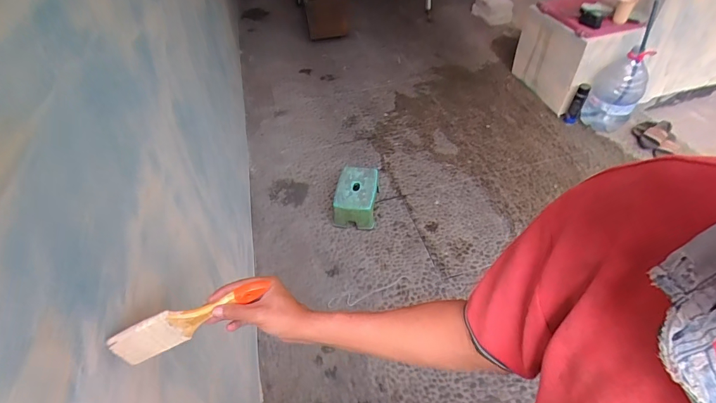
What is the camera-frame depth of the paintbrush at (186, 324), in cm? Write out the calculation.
Opposite edges: (114, 353), (270, 282)
Actual span across the view ≈ 23.2 cm
Span in the image = √((270 - 114)² + (353 - 282)²) = 171 px
Focal length ≈ 390 px
Distance from the camera = focal length · actual span / span in the image = 390 · 23.2 / 171 = 52.9 cm
